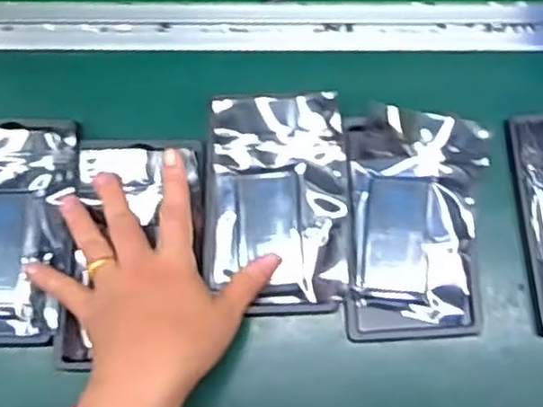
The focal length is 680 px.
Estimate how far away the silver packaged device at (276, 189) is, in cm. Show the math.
Edge pixels: (278, 96), (276, 313)
True size: about 15.3 cm
Apparent size = sqrt((278 - 276)^2 + (313 - 96)^2) = 217 px
Depth = focal length * true size / apparent size = 680 * 15.3 / 217 = 47.9 cm
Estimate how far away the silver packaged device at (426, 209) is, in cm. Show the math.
Edge pixels: (414, 110), (414, 338)
True size: about 16.2 cm
Apparent size = 338 - 110 = 228 px
Depth = focal length * true size / apparent size = 680 * 16.2 / 228 = 48.3 cm
